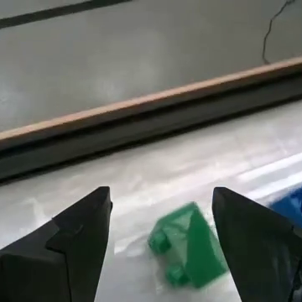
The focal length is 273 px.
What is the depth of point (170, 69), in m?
1.110
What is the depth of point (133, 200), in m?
0.157
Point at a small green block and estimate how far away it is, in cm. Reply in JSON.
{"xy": [185, 247], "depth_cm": 11.6}
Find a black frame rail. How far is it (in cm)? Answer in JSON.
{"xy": [109, 138], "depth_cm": 15.7}
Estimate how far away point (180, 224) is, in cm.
11.9
